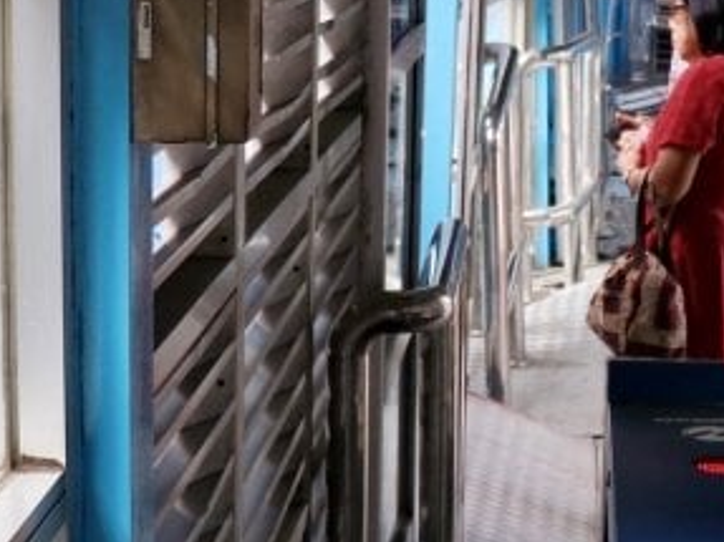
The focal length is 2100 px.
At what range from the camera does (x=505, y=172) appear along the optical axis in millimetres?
6029

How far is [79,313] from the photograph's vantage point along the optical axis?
1.73m

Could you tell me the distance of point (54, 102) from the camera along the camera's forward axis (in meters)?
1.66

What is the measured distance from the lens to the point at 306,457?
3324mm

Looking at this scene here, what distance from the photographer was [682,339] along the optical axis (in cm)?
425

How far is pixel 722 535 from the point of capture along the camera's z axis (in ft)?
6.08

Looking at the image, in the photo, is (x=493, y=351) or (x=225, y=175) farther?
(x=493, y=351)

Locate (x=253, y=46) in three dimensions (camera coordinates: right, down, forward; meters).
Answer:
(-0.09, -0.19, 1.73)

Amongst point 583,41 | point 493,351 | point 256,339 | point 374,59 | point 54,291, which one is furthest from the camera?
point 583,41

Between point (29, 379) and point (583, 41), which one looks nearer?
point (29, 379)

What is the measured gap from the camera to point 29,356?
1697mm

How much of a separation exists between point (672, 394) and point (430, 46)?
239 cm

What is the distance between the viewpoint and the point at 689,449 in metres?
2.13

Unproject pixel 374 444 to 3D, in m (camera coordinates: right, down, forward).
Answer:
(0.02, 0.27, 3.20)

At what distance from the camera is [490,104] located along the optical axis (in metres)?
4.87

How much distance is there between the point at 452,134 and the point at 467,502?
84 cm

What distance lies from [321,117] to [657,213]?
1072mm

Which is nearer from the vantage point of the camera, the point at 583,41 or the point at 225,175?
the point at 225,175

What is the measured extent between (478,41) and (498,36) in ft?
11.2

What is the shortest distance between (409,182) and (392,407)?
664 millimetres

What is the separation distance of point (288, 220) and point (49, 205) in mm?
1224

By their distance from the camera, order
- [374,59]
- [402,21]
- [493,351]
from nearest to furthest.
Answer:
1. [374,59]
2. [402,21]
3. [493,351]

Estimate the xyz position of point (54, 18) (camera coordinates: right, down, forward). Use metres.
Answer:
(-0.24, -0.20, 1.64)
